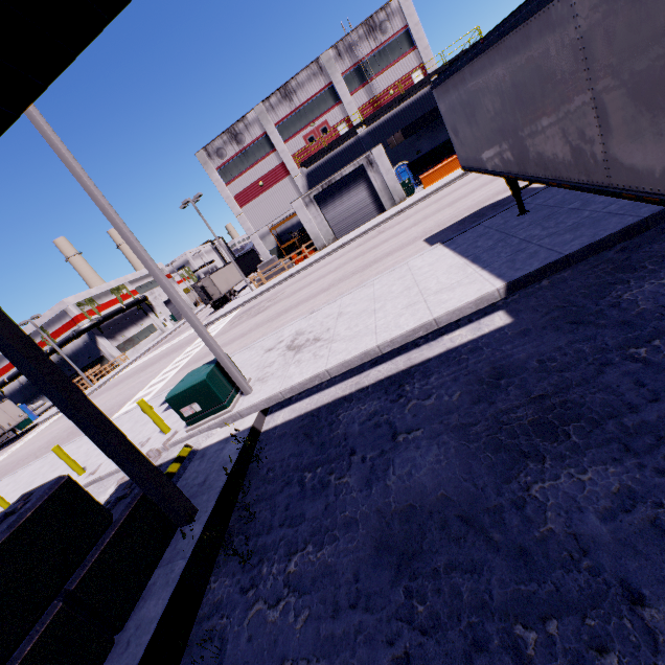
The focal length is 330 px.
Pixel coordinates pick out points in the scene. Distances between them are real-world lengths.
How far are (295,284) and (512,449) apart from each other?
2008cm

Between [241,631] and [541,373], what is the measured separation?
5115mm

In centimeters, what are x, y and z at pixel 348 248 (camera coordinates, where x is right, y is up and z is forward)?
(118, 611, 2430)

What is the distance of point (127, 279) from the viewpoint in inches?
2166

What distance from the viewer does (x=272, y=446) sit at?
6891 mm

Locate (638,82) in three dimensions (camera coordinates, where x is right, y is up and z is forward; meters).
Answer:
(3.34, 2.74, 3.66)

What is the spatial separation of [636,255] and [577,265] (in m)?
0.84

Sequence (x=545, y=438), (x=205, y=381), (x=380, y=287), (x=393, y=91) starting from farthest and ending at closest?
1. (x=393, y=91)
2. (x=380, y=287)
3. (x=205, y=381)
4. (x=545, y=438)

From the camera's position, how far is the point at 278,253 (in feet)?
132

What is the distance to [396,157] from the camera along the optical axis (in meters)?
34.7

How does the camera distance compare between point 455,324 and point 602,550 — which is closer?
point 602,550

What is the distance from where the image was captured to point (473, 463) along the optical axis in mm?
4187

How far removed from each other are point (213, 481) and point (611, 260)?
8234 millimetres

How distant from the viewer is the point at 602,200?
7.03 m

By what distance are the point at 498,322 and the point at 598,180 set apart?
8.50 ft

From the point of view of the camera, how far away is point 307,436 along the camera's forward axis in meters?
6.52

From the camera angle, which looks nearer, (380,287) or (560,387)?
(560,387)

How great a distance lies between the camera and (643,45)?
3405mm

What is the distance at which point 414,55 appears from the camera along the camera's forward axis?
31248mm

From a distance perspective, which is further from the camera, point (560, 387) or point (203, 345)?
point (203, 345)

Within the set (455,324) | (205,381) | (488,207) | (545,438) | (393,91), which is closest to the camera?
(545,438)

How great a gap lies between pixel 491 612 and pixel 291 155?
3942 centimetres

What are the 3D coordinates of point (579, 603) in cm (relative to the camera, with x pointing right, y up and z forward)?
(199, -219, 270)
